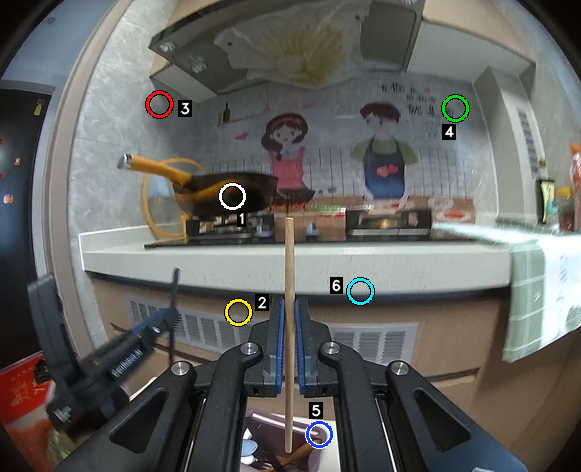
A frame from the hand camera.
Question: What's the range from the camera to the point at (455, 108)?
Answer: Estimated at 613mm.

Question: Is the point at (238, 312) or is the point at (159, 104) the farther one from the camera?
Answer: The point at (159, 104) is the farther one.

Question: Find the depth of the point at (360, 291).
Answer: It's roughly 256mm from the lens.

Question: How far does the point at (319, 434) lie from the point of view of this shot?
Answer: The camera is 209mm from the point at (319, 434).

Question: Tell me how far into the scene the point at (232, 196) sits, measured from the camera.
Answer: Approximately 524mm.

